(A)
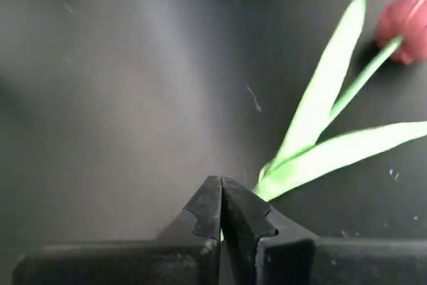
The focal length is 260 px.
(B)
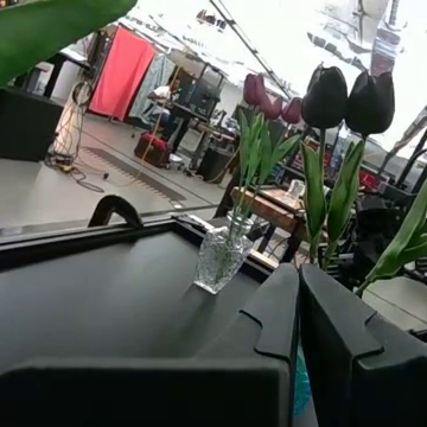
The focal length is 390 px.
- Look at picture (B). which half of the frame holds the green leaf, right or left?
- right
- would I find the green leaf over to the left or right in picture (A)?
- right
